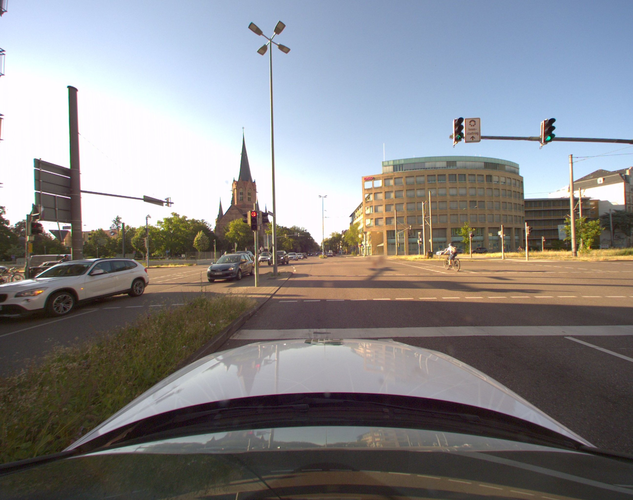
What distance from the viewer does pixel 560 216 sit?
76.5 m

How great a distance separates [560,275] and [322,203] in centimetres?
4682

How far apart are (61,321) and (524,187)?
96084 mm

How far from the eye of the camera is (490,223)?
63359 millimetres

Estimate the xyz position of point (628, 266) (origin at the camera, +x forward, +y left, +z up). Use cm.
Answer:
(1554, -2022, -114)

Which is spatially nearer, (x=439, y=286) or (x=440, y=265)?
(x=439, y=286)

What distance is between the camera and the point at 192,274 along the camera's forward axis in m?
18.2

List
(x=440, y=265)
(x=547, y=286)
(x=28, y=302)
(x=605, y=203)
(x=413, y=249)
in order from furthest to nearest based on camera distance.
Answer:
(x=605, y=203) → (x=413, y=249) → (x=440, y=265) → (x=547, y=286) → (x=28, y=302)

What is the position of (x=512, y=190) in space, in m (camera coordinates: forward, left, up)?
(67.05, -54.30, 16.25)

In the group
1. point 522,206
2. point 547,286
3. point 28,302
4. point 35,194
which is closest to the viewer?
point 28,302

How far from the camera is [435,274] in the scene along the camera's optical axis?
42.2ft

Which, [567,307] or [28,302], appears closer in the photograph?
[567,307]

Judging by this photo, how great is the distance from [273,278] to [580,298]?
38.1ft

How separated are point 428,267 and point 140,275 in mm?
16857

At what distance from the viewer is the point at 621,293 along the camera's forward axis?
752cm

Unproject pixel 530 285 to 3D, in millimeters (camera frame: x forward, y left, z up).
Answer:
(9157, -8113, -1393)

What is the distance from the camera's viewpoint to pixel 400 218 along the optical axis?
63609 millimetres

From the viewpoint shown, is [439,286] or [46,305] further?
[439,286]

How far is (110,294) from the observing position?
8.11m

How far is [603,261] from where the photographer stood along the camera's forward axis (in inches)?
754

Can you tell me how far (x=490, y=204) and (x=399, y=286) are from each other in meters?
70.4

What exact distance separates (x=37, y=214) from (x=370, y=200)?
62.7m

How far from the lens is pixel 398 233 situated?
194 ft
